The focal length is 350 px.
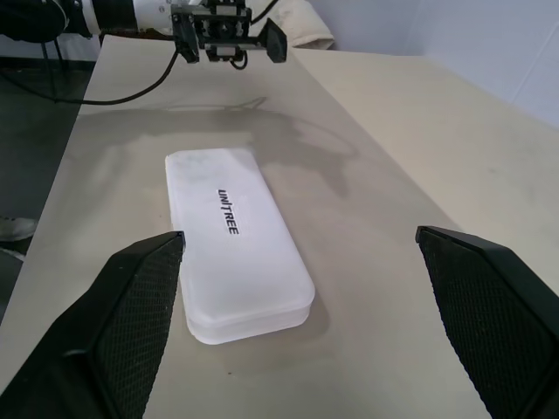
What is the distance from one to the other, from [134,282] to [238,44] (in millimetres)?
338

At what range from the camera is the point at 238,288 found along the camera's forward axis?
22.3 cm

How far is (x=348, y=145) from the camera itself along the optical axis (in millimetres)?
453

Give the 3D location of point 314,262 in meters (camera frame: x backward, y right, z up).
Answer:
(-0.289, 0.034, -0.045)

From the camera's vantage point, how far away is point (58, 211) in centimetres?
28.5

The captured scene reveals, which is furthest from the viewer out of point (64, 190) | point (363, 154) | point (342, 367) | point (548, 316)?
point (363, 154)

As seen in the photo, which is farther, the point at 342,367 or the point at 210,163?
the point at 210,163

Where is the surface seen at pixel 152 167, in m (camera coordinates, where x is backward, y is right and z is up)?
(-0.351, -0.125, 0.043)

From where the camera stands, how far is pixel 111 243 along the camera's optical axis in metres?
0.273

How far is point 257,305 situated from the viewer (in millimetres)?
215

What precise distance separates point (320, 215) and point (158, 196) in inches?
6.08

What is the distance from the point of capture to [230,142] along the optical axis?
0.405 meters

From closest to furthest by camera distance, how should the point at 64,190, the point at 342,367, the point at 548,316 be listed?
the point at 548,316 < the point at 342,367 < the point at 64,190

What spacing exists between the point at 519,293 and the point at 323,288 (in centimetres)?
21.1

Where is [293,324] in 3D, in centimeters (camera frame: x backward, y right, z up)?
(-23.3, 1.3, -7.8)

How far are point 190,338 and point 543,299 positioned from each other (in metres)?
0.204

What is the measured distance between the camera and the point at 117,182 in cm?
32.4

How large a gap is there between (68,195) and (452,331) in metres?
0.315

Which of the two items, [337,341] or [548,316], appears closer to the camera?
[548,316]

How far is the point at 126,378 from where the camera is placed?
0.063m

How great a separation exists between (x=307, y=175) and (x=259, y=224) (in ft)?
0.431

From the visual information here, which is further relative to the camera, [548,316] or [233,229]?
[233,229]

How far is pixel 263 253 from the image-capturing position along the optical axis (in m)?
0.252
